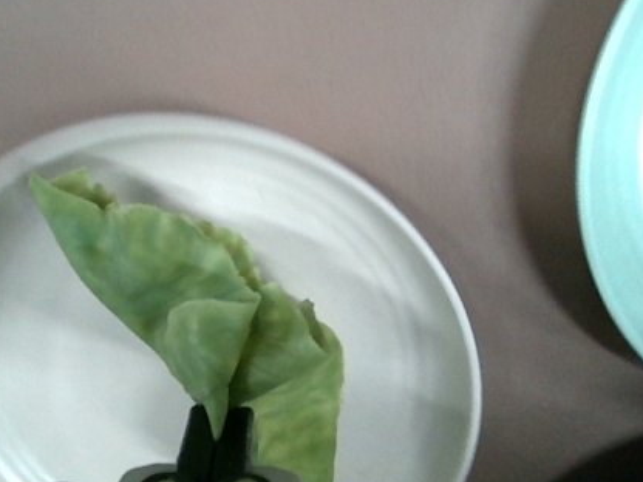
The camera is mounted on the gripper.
Say the depth of the beige plate at column 6, row 366. I need it in cm.
20.6
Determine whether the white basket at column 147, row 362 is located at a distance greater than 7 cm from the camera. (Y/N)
White basket not found.
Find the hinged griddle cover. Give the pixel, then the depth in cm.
Not in this picture.
So how far away from us is the spot at column 597, row 36 in this picture? I need it in cm.
18.7
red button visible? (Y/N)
N.
